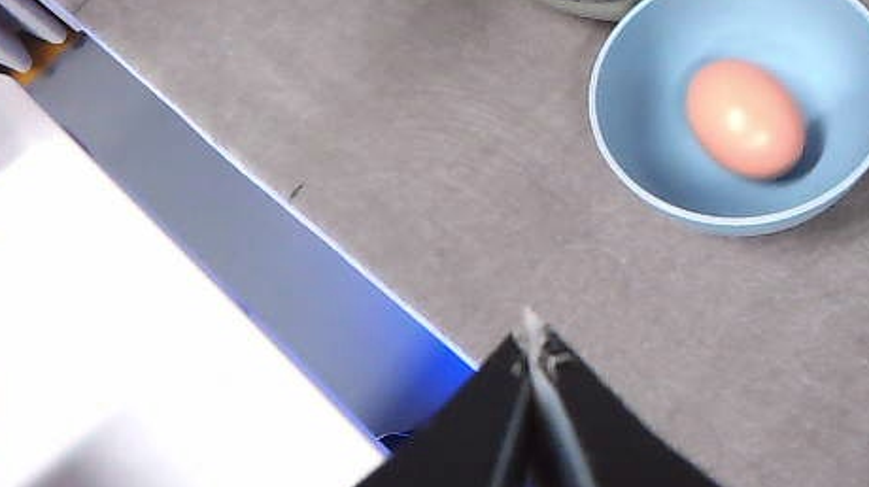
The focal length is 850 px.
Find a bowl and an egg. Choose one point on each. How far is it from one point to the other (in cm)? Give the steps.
Bowl: pixel (781, 19), depth ≈ 37.1 cm
Egg: pixel (743, 116), depth ≈ 35.2 cm
Gap in the image plane ≈ 4.8 cm
Depth gap = 37.1 − 35.2 = 1.9 cm
Total distance = √(gap in the image plane² + depth gap²) = √(4.8² + 1.9²) = 5.2 cm
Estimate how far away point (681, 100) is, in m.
0.385
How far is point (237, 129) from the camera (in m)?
0.461
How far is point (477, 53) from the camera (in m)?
0.447
